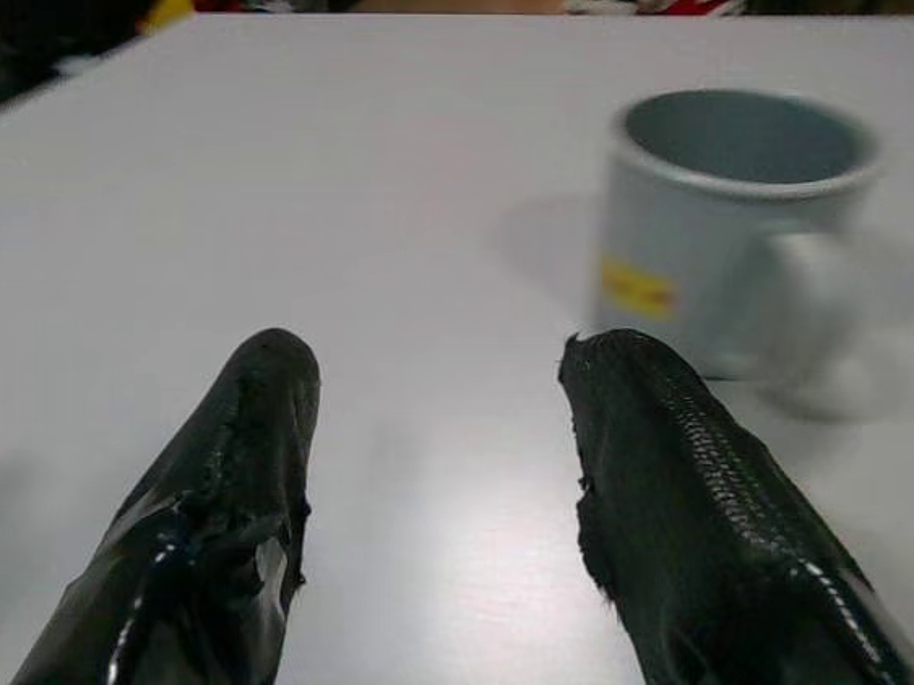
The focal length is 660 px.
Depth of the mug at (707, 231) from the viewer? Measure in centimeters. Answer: The camera is 19.0 centimeters from the mug at (707, 231).
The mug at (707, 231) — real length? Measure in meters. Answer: Best guess, 0.100 meters.
